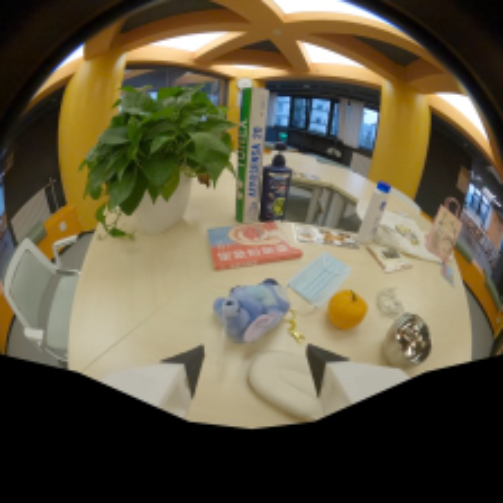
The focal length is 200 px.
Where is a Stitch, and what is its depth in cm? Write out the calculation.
Position in the image: (252, 308)
Endpoints: (236, 285), (268, 329)
Span in the image = sqrt((268 - 236)^2 + (329 - 285)^2) = 54 px
Real span ≈ 8.0 cm
Depth = focal length * real span / span in the image = 200 * 8.0 / 54 = 29.6 cm
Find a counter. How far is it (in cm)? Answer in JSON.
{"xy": [147, 304], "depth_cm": 32.5}
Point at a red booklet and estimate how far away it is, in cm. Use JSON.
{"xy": [252, 245], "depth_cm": 46.6}
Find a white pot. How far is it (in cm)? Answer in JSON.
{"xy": [158, 209], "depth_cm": 44.4}
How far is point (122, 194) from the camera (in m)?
0.283
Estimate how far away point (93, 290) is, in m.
0.322
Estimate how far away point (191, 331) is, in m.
0.297
